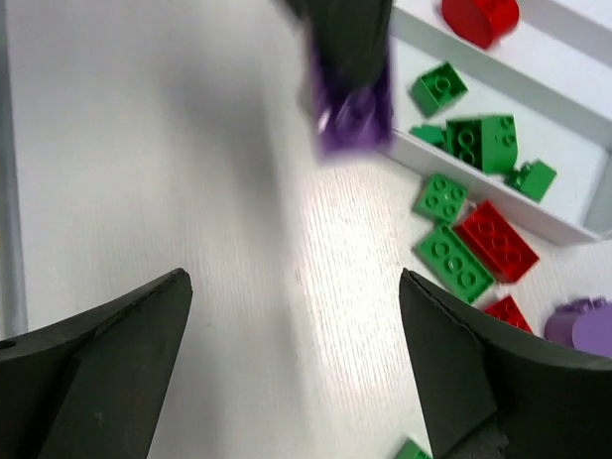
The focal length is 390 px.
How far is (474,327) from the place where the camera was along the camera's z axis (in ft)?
0.292

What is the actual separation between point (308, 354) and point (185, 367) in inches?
3.73

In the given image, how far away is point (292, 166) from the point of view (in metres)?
0.329

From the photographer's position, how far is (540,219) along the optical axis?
0.305 metres

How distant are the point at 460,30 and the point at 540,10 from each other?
2.99 inches

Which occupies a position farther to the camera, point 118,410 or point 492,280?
point 492,280

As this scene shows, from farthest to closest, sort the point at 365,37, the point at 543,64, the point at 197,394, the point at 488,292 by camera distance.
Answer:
the point at 543,64 → the point at 488,292 → the point at 197,394 → the point at 365,37

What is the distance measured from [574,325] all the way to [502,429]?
278 mm

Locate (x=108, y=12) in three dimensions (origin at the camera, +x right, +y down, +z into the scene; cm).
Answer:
(-17.4, -19.1, 34.4)

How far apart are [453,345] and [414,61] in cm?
31.7

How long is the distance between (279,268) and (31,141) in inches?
9.00

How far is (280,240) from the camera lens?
0.317 m

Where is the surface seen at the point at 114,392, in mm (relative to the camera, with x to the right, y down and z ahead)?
(-46, 39, 92)

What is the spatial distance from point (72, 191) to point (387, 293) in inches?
10.52

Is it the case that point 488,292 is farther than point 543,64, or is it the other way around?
point 543,64

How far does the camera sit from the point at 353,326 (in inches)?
12.15

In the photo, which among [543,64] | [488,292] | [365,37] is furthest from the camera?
[543,64]

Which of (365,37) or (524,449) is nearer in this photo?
(524,449)

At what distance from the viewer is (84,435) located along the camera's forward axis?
0.080 metres

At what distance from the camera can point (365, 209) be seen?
0.326 meters

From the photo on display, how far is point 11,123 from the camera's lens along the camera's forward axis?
322mm

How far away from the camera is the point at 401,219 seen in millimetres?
327

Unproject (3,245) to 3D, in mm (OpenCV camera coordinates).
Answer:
(-241, 13, 309)
